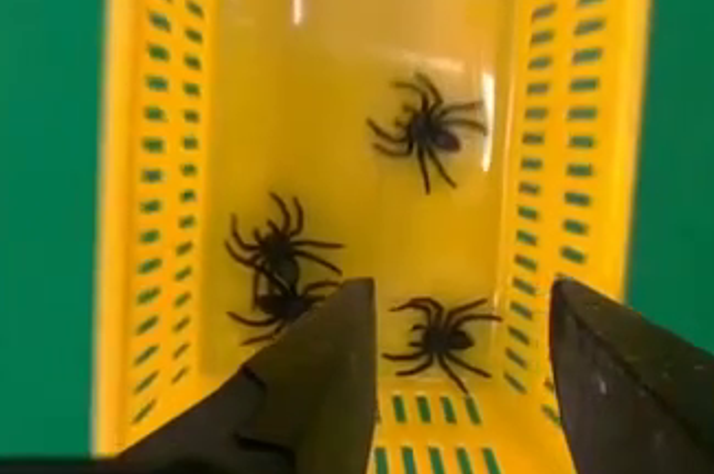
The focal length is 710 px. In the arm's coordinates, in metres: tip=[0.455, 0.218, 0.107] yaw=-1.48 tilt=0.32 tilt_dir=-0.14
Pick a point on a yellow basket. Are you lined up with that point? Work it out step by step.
Yellow basket: at (374, 159)
Where the gripper would land: (412, 238)
Error right in the image ≈ -0.011 m
Error up in the image ≈ 0.023 m
Image right, in the arm's axes = (cos(yaw), sin(yaw)) = (cos(-1.48), sin(-1.48)) = (0.091, -0.996)
Image up, in the arm's axes = (-sin(yaw), cos(yaw)) = (0.996, 0.091)
Move = error right × image right + error up × image up = -0.011 × (0.091, -0.996) + 0.023 × (0.996, 0.091) = (0.022, 0.013) m
New position = tip + move = (0.455, 0.218) + (0.022, 0.013) = (0.477, 0.231) m
Distance to move = √(0.022² + 0.013²) = 0.026 m
Lined up (within 0.02 m)? 0.026 ≥ 0.02, so no
